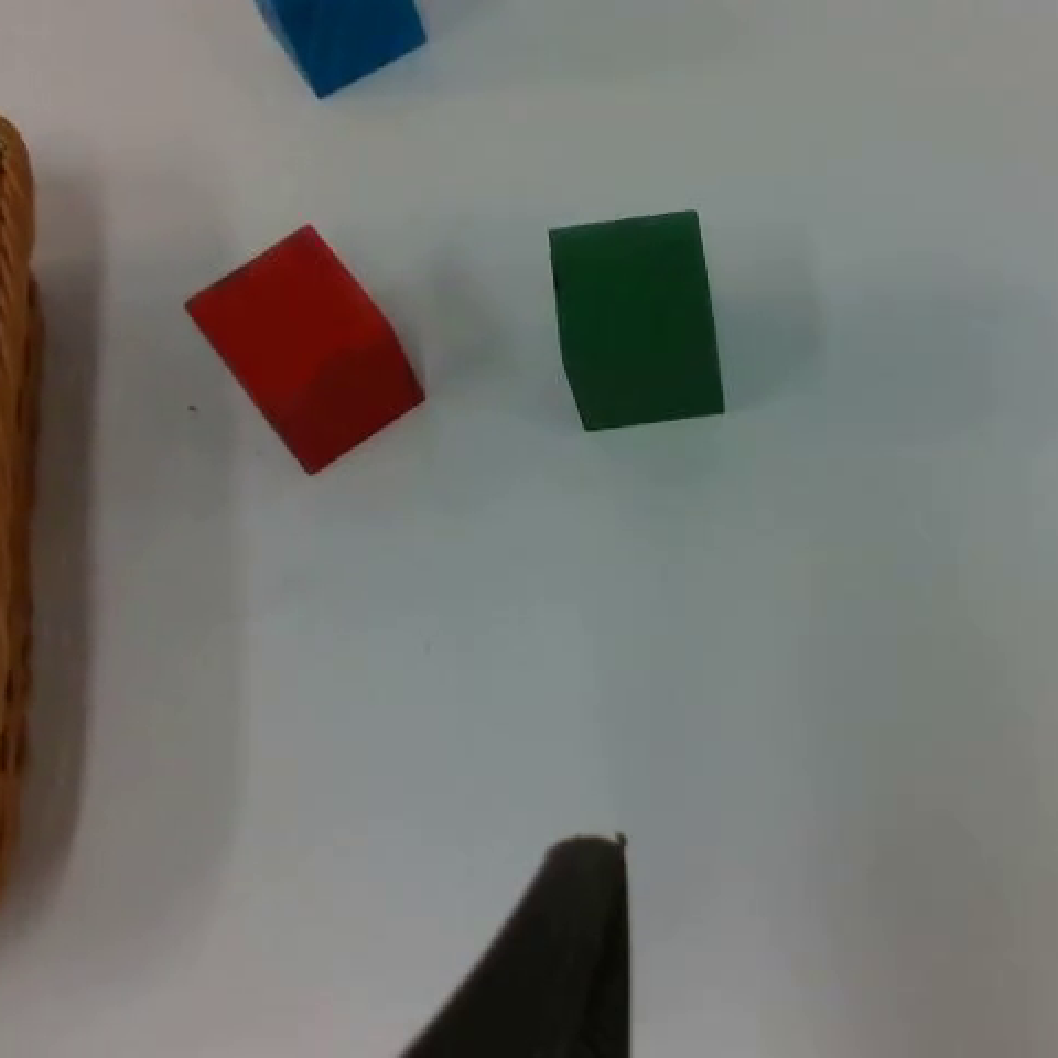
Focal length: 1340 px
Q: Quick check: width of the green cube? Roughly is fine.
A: Roughly 49 mm.
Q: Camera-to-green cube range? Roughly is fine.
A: The depth is 417 mm.
